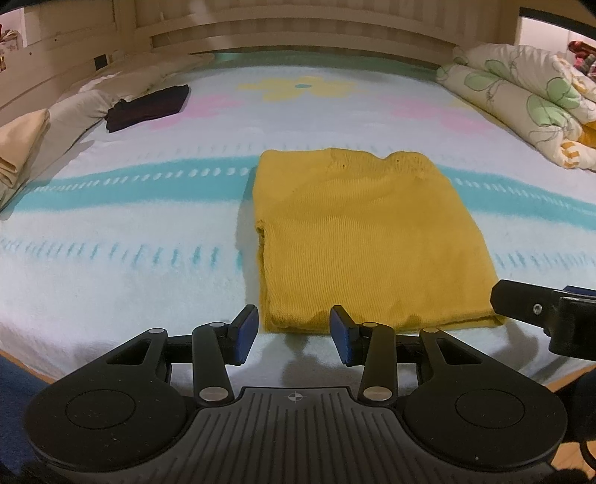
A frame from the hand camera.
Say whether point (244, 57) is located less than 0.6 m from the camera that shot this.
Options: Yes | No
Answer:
No
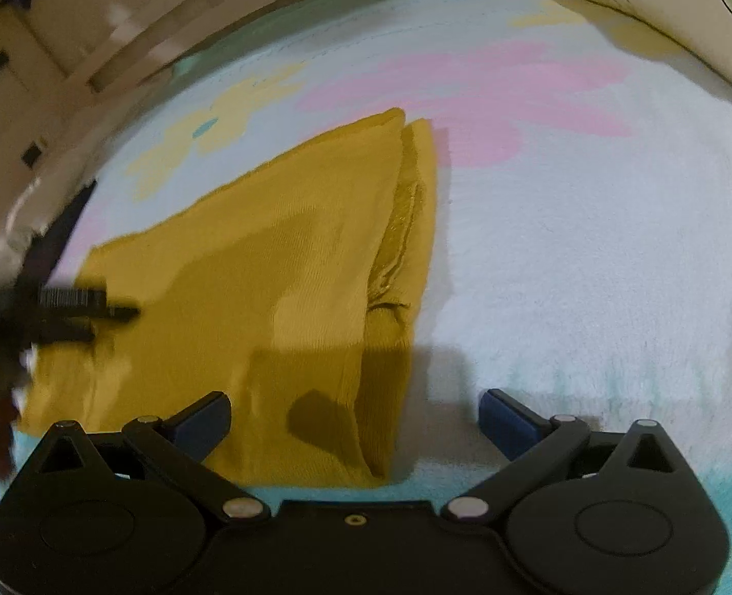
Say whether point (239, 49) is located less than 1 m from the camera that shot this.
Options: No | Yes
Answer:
Yes
